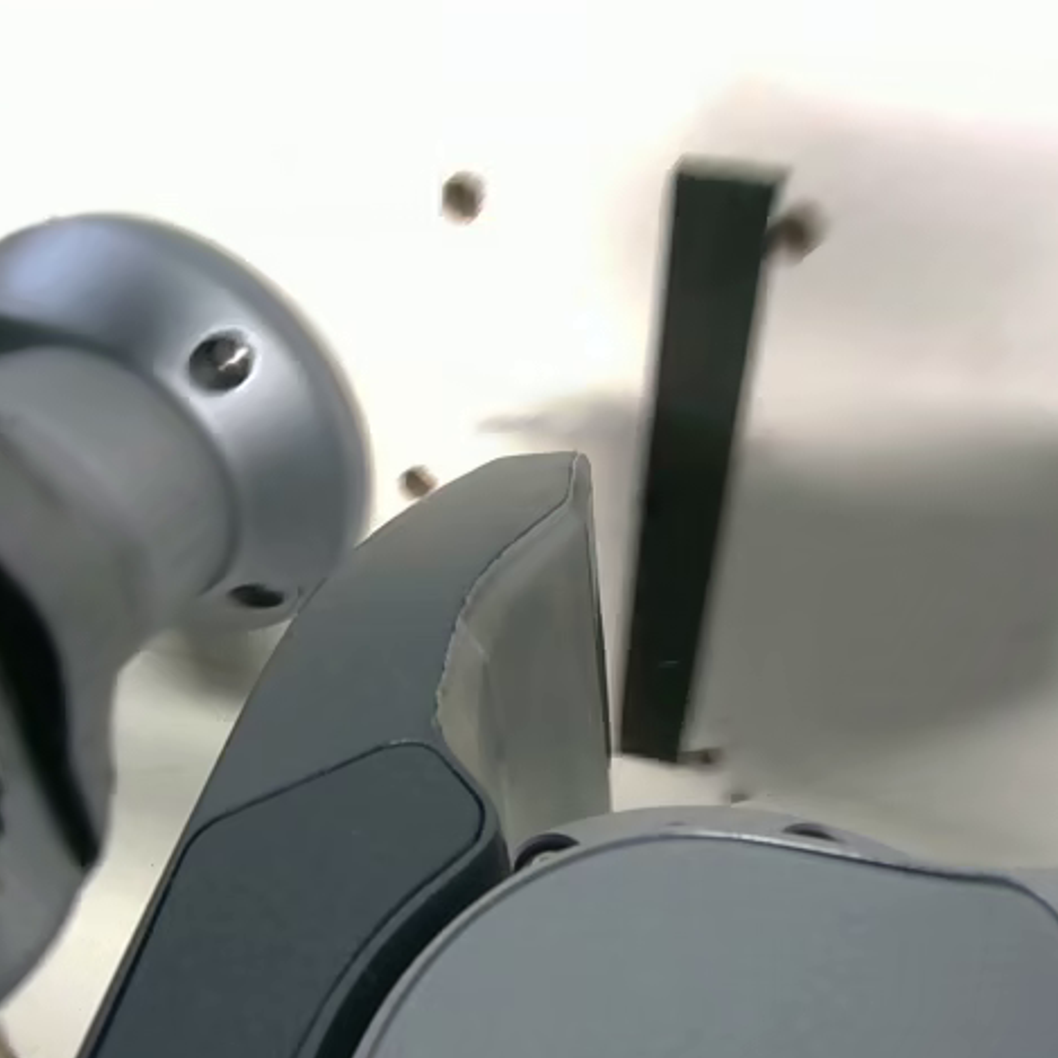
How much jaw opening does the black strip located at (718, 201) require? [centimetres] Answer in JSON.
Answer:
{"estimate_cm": 1.7}
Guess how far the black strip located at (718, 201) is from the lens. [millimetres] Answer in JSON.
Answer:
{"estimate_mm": 162}
